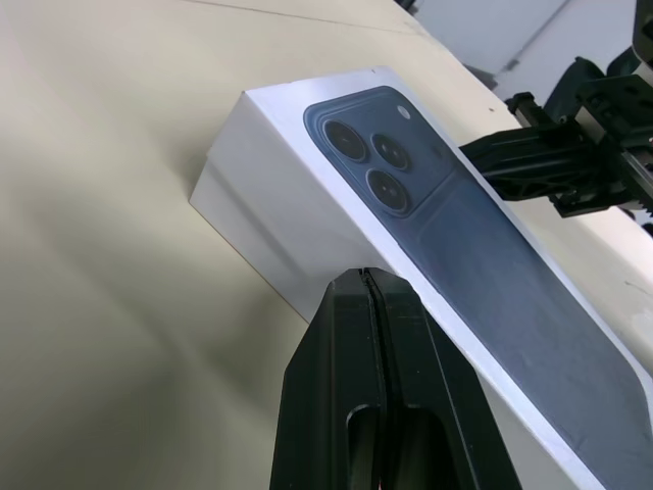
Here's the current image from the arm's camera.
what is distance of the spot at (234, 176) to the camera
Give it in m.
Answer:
Approximately 0.114 m.
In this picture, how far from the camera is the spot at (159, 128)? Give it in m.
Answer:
0.148 m or so.
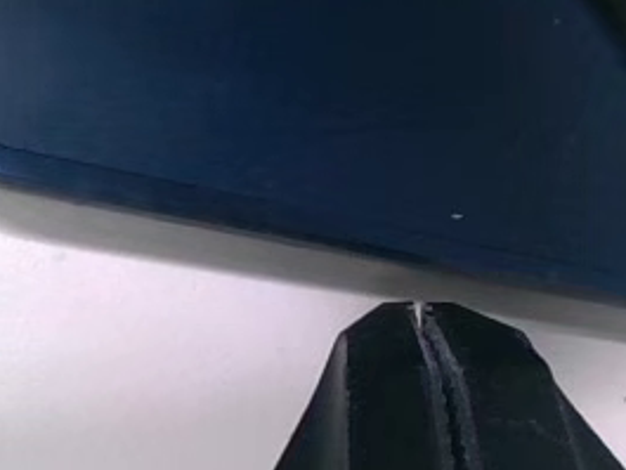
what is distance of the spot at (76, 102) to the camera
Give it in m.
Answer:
Approximately 0.102 m.
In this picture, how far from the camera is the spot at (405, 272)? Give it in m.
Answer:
0.112 m or so.
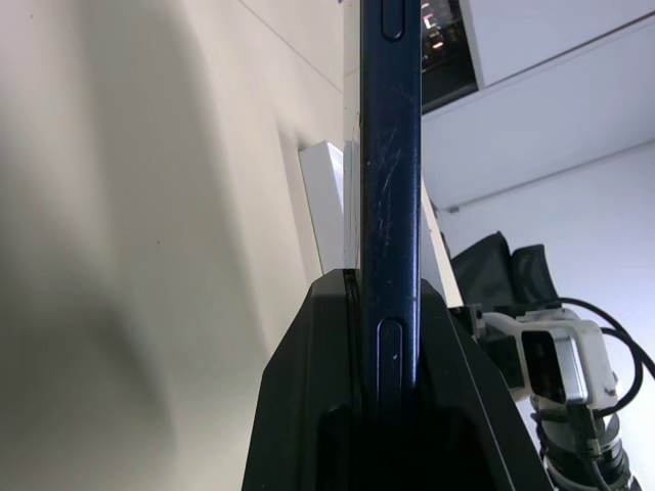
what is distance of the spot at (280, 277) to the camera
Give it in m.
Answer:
Approximately 0.205 m.
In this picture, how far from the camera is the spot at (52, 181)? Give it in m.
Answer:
0.112 m or so.
